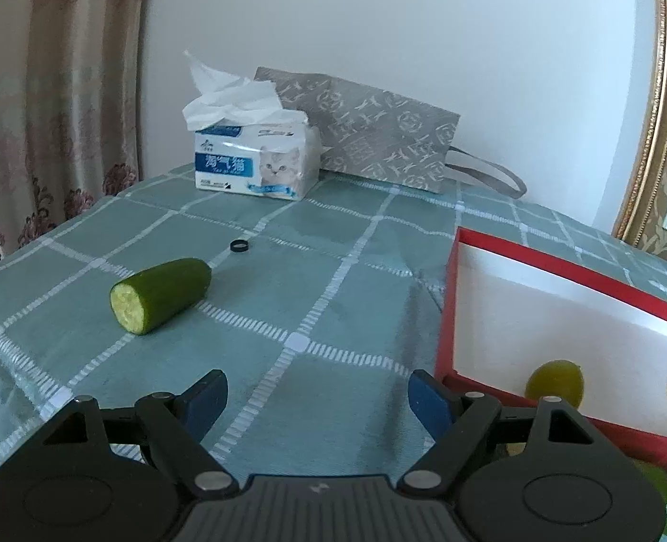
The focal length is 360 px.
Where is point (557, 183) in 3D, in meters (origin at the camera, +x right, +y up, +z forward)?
(0.502, 0.201, 0.671)

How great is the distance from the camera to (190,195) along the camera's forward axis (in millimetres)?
377

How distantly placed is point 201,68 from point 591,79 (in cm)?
75.7

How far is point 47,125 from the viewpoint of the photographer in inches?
23.56

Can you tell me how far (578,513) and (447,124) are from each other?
1.553 feet

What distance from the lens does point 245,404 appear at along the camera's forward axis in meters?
0.163

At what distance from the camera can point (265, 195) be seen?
390 mm

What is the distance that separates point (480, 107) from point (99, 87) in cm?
91.7

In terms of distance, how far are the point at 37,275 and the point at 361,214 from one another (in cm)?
32.3

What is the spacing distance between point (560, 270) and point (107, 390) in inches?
14.30

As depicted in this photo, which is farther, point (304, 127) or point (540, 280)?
point (304, 127)

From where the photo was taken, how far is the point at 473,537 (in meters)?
0.042

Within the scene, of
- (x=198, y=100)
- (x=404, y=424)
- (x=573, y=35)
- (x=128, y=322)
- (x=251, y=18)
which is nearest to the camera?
(x=404, y=424)

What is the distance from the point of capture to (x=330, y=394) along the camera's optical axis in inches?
6.93

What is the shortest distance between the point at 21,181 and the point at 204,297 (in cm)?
71.6

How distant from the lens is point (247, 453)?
0.457 ft

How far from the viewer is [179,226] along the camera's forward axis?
30.7cm

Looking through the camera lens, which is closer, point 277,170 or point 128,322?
point 128,322

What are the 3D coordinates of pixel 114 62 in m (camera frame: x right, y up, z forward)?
(-0.587, 0.583, 0.715)

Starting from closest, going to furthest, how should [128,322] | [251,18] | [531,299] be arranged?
[128,322], [531,299], [251,18]

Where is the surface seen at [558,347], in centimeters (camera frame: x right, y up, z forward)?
(17.0, -5.5, 22.6)

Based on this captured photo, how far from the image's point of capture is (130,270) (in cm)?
24.3

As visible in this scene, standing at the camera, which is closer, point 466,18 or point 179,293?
point 179,293
